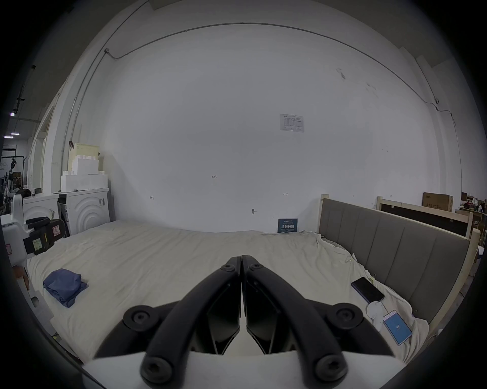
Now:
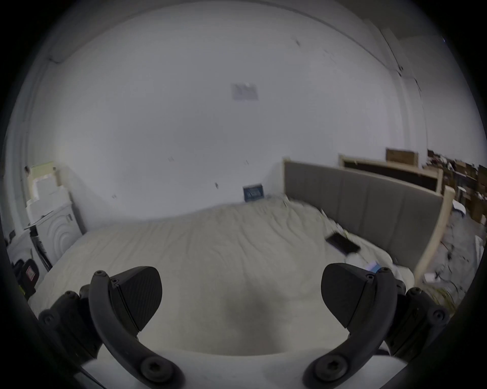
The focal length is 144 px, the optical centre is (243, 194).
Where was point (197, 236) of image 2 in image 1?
[224, 255]
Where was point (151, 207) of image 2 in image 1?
[185, 217]
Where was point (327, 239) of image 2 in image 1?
[353, 283]
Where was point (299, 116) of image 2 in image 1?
[343, 155]
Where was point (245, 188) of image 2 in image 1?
[280, 220]
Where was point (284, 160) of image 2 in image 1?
[323, 198]
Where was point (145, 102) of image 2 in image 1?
[198, 118]
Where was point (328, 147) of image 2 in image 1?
[367, 188]
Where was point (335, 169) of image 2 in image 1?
[371, 210]
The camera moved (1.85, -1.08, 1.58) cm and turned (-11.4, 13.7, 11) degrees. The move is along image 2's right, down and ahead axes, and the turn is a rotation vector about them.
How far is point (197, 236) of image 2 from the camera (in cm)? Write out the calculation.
Same point in image 1: (224, 255)
Lens distortion: small
Without the rotation = (224, 255) rotated by (11.4, -13.7, -11) degrees = (199, 231)
Disparity in y = 231 - 236 = -5 px, too small to triangulate
Depth by eye ~ 75.8 cm
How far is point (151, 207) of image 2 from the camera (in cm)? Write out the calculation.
Same point in image 1: (185, 217)
Lens distortion: too large to triangulate
Depth by eye ~ 108.8 cm
